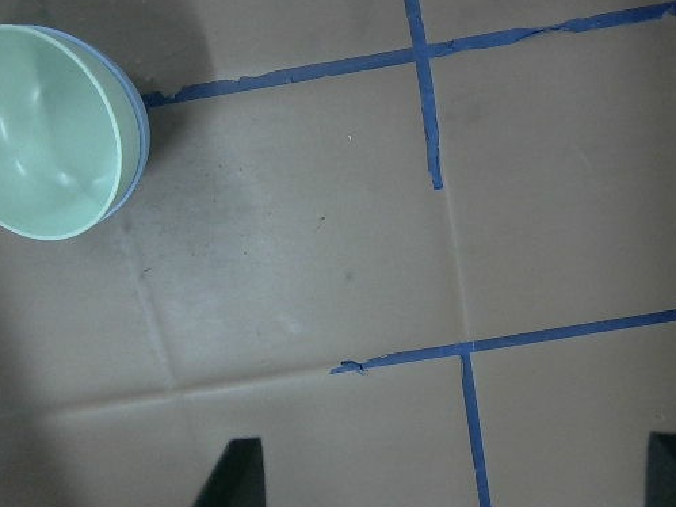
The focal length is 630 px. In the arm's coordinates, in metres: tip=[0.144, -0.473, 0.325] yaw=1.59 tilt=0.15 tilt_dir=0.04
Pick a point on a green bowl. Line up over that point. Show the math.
Green bowl: at (57, 115)
Where the gripper would land: (420, 197)
Offset right in the image ≈ -0.259 m
Offset up in the image ≈ 0.068 m
Image right, in the arm's axes = (cos(yaw), sin(yaw)) = (cos(1.59), sin(1.59)) = (-0.019, 1.000)
Image up, in the arm's axes = (-sin(yaw), cos(yaw)) = (-1.000, -0.019)
Move = offset right × image right + offset up × image up = -0.259 × (-0.019, 1.000) + 0.068 × (-1.000, -0.019) = (-0.063, -0.260) m
Target = tip + move = (0.144, -0.473) + (-0.063, -0.260) = (0.081, -0.733) m
Length of the move = √((-0.063)² + (-0.260)²) = 0.268 m
Lined up already (within 0.02 m)? 0.268 ≥ 0.02, so no
